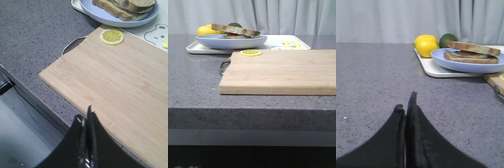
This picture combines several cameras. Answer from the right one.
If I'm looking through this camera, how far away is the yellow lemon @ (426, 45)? 572 millimeters
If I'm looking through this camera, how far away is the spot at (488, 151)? 262 millimeters
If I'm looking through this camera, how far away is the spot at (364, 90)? 391 millimeters
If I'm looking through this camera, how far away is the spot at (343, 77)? 443 millimeters
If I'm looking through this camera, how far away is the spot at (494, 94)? 407 millimeters
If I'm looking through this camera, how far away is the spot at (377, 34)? 740 millimeters
